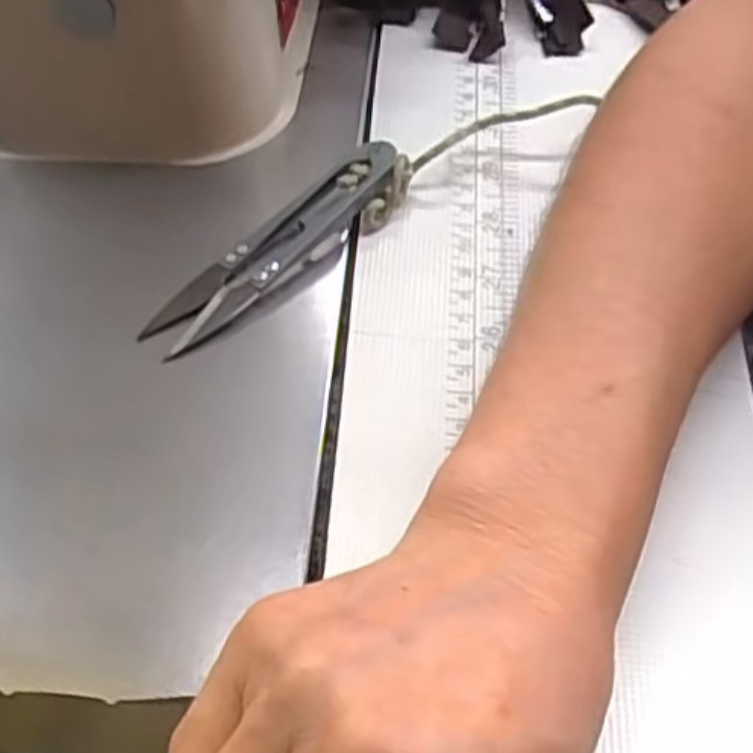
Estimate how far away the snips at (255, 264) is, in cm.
28.8
